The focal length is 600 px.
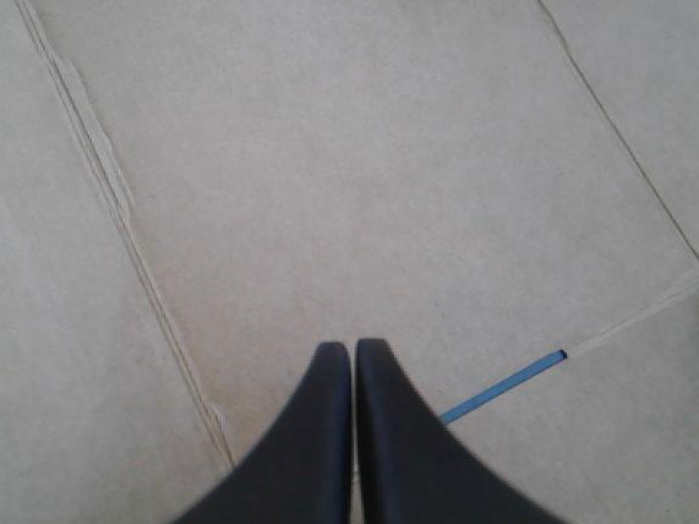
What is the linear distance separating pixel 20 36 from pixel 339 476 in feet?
0.805

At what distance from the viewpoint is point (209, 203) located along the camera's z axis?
235 millimetres

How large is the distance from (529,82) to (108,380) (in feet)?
0.663

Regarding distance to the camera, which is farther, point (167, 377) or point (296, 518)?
point (167, 377)

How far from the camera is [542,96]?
249 mm

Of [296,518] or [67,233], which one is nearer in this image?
[296,518]

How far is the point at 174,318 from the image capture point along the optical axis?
0.227 metres

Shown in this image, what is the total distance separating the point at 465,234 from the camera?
0.778 ft

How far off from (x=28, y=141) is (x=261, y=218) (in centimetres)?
9.6

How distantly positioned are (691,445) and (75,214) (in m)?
0.244

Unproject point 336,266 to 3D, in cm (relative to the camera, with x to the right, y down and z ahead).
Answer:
(-0.5, 0.2, 23.3)

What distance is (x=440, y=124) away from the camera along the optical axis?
9.65 inches

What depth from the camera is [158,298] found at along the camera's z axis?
22.8 centimetres

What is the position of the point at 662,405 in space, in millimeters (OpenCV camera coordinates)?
(115, 53, 228)

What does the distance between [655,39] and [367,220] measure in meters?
0.148

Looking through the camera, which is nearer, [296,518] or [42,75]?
[296,518]

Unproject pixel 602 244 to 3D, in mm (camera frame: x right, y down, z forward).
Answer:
(99, -7, 239)

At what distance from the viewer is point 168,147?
238 mm

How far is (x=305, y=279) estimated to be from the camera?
0.759 ft

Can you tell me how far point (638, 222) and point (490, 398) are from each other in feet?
0.302

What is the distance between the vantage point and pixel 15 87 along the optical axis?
9.46 inches
